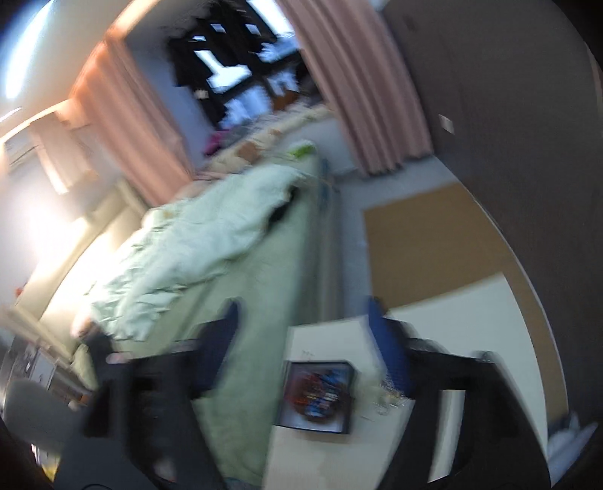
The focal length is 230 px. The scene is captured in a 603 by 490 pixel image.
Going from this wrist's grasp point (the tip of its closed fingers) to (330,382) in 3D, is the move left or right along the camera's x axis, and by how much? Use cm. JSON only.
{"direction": "right", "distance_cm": 4.4}

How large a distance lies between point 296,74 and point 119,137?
5.822 ft

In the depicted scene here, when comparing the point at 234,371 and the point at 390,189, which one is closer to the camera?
the point at 234,371

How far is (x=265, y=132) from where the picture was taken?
5.416 feet

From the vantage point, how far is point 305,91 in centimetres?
149.4

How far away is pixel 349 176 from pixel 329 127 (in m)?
0.435

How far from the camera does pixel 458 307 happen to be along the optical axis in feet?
1.078

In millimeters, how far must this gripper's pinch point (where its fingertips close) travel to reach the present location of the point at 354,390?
265

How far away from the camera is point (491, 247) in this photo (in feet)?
2.593

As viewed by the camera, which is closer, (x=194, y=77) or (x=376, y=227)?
(x=376, y=227)

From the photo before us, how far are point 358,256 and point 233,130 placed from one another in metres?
1.789

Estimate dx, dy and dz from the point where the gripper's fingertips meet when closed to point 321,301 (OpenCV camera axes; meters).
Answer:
(0.061, 0.158, 0.595)

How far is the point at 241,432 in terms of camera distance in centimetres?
32.4

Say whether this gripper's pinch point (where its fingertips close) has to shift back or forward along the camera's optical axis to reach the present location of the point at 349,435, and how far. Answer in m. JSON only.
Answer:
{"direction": "forward", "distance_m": 0.130}

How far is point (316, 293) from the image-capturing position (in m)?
0.689

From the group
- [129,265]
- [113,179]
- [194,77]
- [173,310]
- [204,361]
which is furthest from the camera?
[113,179]

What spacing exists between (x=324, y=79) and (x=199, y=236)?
47.71 inches

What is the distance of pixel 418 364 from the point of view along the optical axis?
0.229ft

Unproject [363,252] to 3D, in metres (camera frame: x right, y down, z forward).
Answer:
(0.323, 0.059, 1.198)

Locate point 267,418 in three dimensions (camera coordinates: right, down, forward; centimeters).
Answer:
(-6.6, 33.1, 33.5)

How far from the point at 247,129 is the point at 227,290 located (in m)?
1.846

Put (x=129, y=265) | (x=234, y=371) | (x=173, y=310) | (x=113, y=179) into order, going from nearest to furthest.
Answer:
1. (x=234, y=371)
2. (x=173, y=310)
3. (x=129, y=265)
4. (x=113, y=179)

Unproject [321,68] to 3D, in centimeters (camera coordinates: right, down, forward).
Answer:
(12.4, -110.4, 118.2)

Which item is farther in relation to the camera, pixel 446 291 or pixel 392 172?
pixel 392 172

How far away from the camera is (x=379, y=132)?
1.403 metres

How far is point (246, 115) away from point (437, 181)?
2.241 m

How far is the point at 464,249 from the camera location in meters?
0.870
